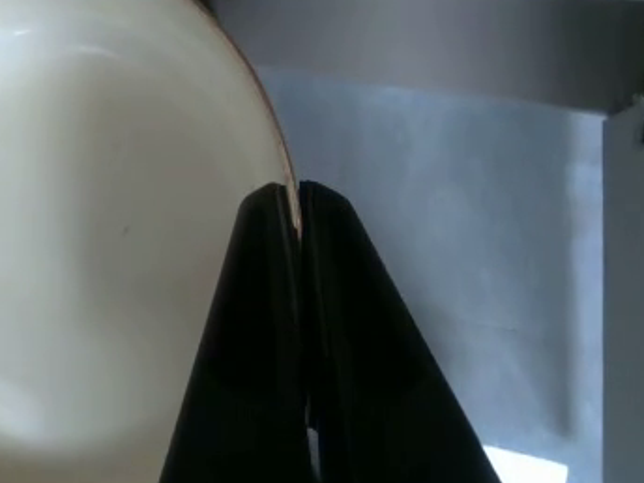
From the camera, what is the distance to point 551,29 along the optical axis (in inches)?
23.97

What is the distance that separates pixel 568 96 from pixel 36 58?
1.830 ft

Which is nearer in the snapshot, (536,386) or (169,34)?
(169,34)

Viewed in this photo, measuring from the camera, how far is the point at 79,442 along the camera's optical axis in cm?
15.9

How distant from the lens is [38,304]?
162 millimetres

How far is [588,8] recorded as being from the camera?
1.979 feet

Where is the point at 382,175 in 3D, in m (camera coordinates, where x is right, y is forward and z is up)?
(0.071, 0.756, 0.081)

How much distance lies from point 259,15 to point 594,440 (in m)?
0.60

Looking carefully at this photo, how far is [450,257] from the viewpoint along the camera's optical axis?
75.0 centimetres

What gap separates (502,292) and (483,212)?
96mm

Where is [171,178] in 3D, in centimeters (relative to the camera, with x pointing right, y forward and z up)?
(-3.9, 15.6, 1.6)

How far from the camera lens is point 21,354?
0.16 metres

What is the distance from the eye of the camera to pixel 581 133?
72.2cm

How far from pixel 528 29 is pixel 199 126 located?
54.4cm

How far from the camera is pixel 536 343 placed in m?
0.74

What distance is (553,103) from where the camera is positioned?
0.61 meters

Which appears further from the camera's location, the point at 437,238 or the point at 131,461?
the point at 437,238

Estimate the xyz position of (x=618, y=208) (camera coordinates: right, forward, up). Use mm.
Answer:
(245, 545, 28)

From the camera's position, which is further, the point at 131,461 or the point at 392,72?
the point at 392,72

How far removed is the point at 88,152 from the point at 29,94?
2.4 centimetres
